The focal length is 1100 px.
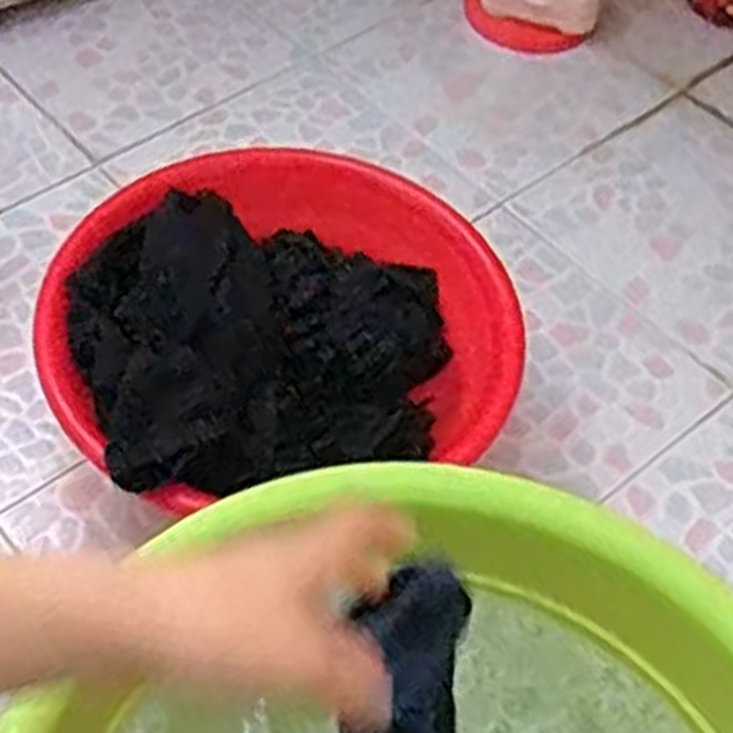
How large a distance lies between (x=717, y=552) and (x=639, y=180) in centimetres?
42.1

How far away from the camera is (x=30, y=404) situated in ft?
3.04

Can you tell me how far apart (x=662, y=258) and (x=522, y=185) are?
6.25 inches

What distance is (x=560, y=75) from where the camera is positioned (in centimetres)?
125.5

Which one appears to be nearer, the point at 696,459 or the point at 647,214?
the point at 696,459

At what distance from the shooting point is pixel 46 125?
3.734 ft

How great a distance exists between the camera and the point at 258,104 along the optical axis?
118.7 centimetres

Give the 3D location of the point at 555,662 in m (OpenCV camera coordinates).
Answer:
(0.121, 0.191, 0.727)

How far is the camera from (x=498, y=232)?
1104 mm

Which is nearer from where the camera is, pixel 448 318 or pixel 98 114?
pixel 448 318

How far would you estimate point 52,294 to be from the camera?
32.95 inches

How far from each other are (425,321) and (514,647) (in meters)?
0.30

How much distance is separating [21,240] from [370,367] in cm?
38.8

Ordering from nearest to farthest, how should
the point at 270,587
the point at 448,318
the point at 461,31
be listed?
1. the point at 270,587
2. the point at 448,318
3. the point at 461,31

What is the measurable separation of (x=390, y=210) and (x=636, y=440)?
292mm

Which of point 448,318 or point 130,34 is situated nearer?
point 448,318

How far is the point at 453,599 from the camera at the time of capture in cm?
58.4

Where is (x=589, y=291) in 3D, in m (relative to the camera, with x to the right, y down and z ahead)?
(0.211, -0.072, 1.073)

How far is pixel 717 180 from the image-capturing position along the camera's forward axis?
1.17m

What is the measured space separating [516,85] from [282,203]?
0.42m

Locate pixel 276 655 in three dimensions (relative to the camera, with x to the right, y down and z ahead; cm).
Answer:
(-3.0, 9.7, 36.8)

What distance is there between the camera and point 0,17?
119.7cm

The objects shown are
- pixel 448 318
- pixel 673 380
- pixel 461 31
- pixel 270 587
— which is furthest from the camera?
pixel 461 31
